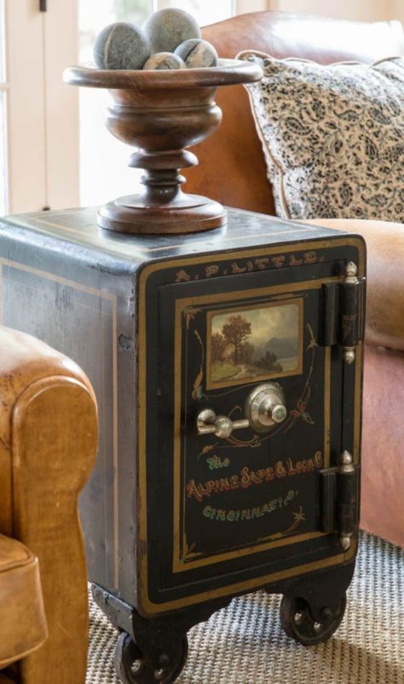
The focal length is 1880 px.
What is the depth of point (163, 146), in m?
3.090
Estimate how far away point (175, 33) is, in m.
3.125
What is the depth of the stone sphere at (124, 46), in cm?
305.1
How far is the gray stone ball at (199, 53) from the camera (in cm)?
308.0
